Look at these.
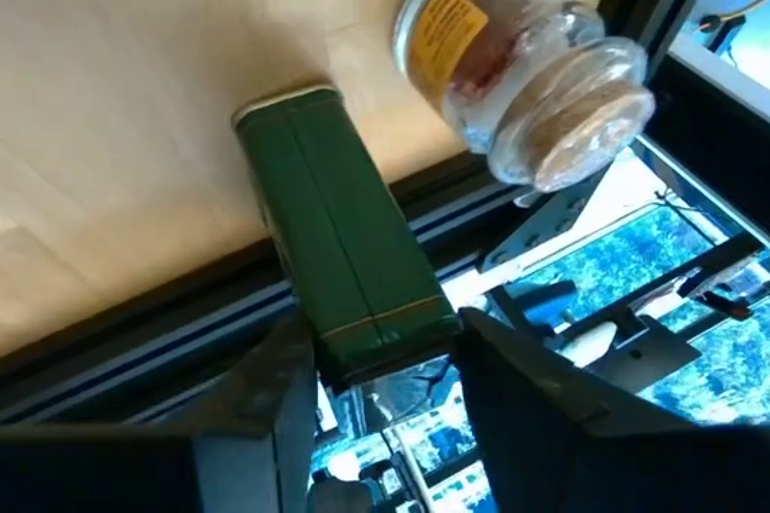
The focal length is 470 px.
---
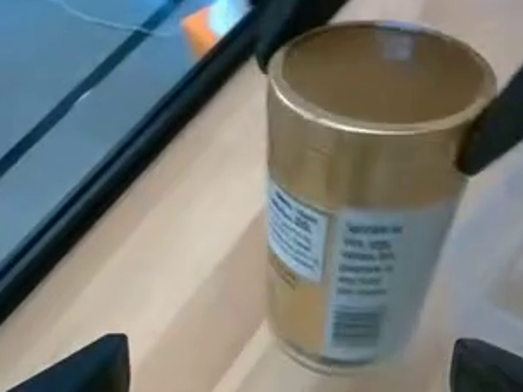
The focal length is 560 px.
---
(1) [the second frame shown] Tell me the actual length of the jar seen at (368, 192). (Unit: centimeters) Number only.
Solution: 11.2
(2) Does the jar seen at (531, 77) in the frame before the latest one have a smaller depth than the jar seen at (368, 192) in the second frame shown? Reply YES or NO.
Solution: YES.
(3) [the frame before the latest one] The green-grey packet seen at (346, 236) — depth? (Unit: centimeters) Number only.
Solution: 10.6
